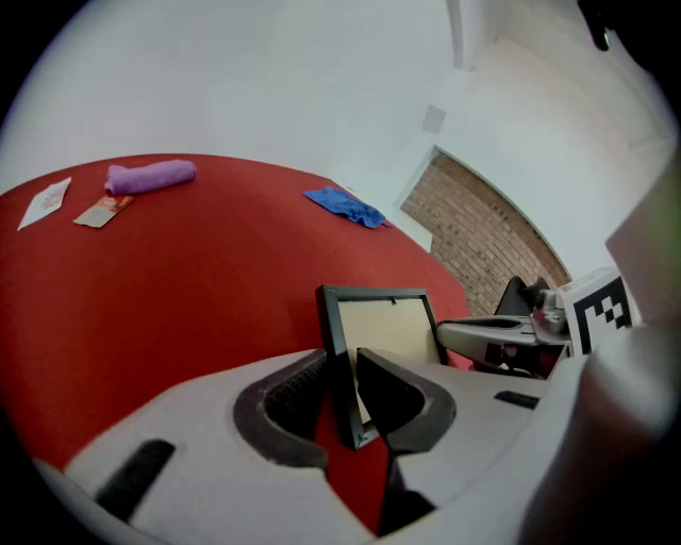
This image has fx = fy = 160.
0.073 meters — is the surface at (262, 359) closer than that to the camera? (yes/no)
no
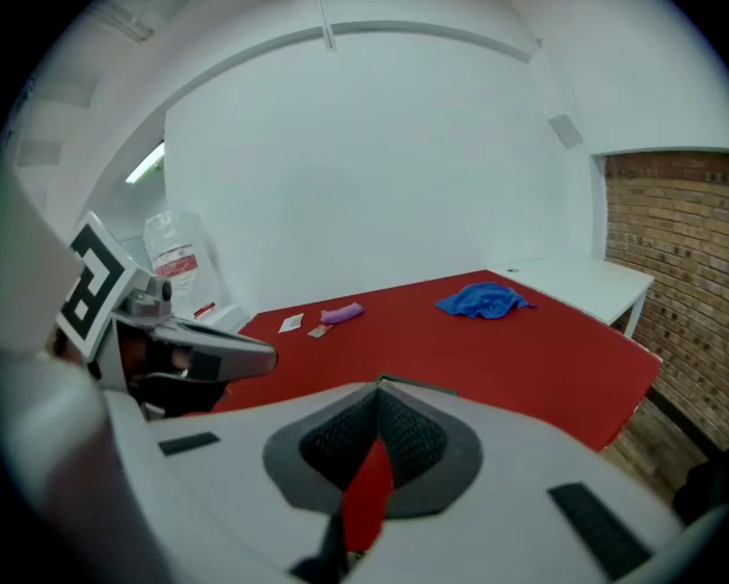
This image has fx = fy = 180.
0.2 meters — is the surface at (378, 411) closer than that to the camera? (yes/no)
yes
